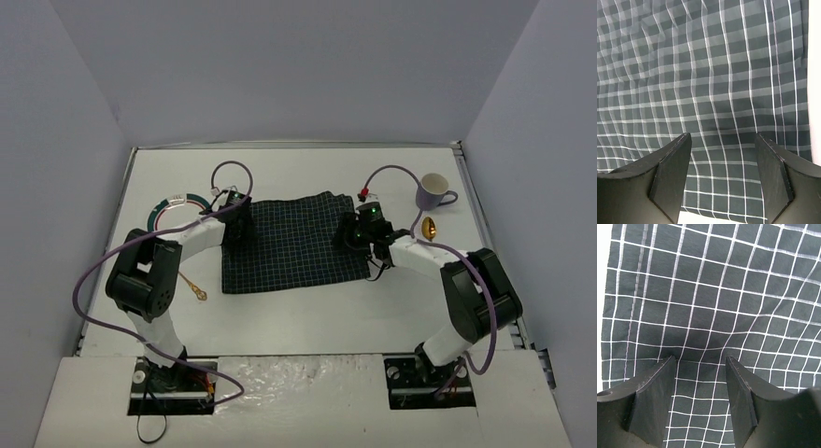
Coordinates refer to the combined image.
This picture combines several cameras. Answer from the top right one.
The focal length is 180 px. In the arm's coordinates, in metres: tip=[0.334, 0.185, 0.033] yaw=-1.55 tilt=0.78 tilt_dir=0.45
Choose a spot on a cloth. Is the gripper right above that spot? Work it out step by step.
Cloth: at (691, 70)
Going straight down, the gripper lands at: (733, 129)
Gap right in the picture ≈ -0.041 m
Gap up in the picture ≈ 0.055 m
Picture right, in the arm's axes = (cos(yaw), sin(yaw)) = (cos(-1.55), sin(-1.55)) = (0.021, -1.000)
Picture up, in the arm's axes = (-sin(yaw), cos(yaw)) = (1.000, 0.021)
Move = gap right * picture right + gap up * picture up = -0.041 * (0.021, -1.000) + 0.055 * (1.000, 0.021) = (0.054, 0.042) m
Goal = tip + move = (0.334, 0.185) + (0.054, 0.042) = (0.388, 0.227) m
Length of the move = sqrt(0.054^2 + 0.042^2) = 0.068 m
Lined up (within 0.02 m)? 0.068 >= 0.02, so no
